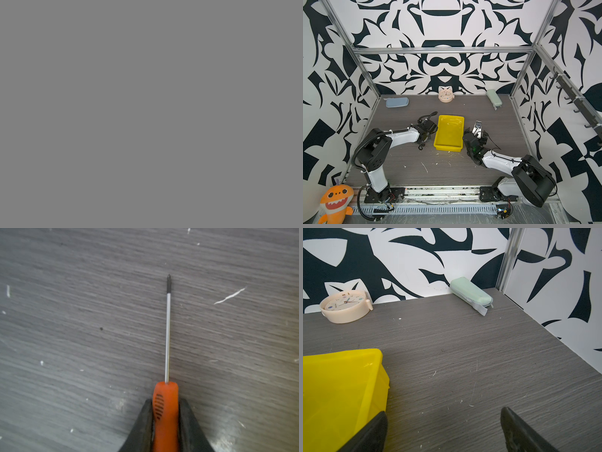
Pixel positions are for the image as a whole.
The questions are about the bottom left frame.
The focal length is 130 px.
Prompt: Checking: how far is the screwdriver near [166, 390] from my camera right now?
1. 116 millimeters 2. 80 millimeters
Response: 2

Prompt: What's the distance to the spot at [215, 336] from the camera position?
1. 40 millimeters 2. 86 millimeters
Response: 2

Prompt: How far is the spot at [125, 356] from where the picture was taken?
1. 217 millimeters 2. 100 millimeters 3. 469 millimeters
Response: 2

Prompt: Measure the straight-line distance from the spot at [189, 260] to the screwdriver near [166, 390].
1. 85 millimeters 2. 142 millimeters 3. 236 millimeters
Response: 1

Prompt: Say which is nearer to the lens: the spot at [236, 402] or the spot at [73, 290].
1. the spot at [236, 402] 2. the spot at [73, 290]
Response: 1

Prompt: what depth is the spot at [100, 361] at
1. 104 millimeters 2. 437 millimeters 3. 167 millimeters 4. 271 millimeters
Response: 1

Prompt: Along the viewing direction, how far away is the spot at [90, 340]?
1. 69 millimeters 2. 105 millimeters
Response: 2

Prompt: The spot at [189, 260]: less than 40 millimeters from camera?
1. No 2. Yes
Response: 1

